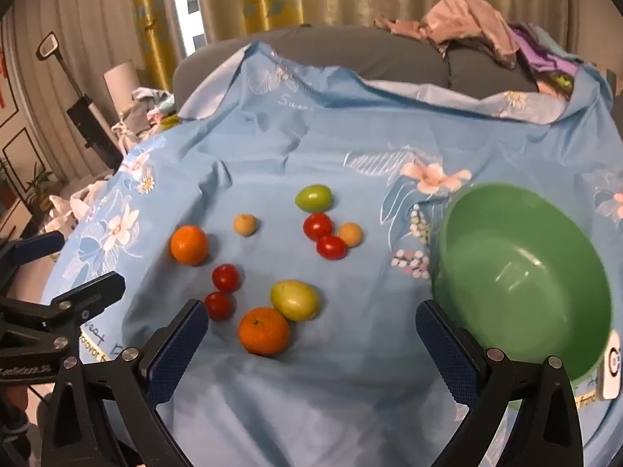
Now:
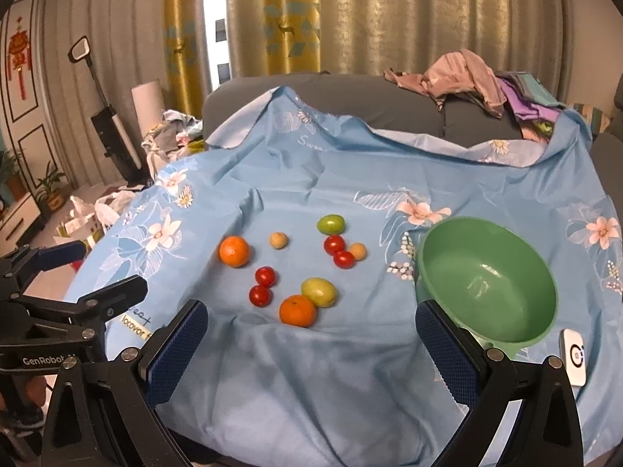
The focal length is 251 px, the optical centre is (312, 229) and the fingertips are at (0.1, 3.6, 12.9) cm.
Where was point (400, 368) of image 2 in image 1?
[411, 414]
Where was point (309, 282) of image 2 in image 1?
[280, 288]
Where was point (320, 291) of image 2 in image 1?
[295, 301]
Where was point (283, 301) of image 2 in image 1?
[243, 318]
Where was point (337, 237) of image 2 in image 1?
[322, 215]
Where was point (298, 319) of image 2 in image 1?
[263, 345]
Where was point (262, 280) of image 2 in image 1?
[221, 283]
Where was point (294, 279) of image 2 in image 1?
[264, 279]
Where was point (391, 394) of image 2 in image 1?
[396, 447]
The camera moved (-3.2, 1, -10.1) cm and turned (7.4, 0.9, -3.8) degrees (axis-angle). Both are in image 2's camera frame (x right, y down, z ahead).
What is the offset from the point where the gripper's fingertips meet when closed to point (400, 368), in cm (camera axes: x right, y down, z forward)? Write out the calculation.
Match in image 1: (411, 414)
Lens distortion: too large to triangulate
Depth by eye: about 21.8 cm
Right of the camera: about 9.1 cm
Down from the camera: about 14.3 cm
Offset = (right, down, depth) - fingertips = (9.1, 14.3, 21.8) - (0.1, 3.6, 12.9) = (9.0, 10.7, 8.9) cm
Would the fingertips close on that exact spot? no
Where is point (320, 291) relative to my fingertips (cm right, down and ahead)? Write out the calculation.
Match in image 1: (295, 301)
Lens distortion: small
Without the rotation = (295, 301) rotated by (-7.4, -0.9, 3.8) degrees = (284, 336)
Shift in y = 336 - 291 = 45 px
Pixels from centre = 336 - 229 = 107 px
Depth = (focal length * move down - pixels from centre * move ahead) / shift = (251 * 1 - 107 * (-10.1)) / 45 = (251 - (-1080.7)) / 45 = 1331.7 / 45 = 29.6 cm
Right of the camera: about 1.0 cm
Down from the camera: about 7.5 cm
Offset = (right, down, depth) - fingertips = (1.0, 7.5, 29.6) - (0.1, 3.6, 12.9) = (0.9, 3.9, 16.7) cm
Would the fingertips close on that exact spot? no
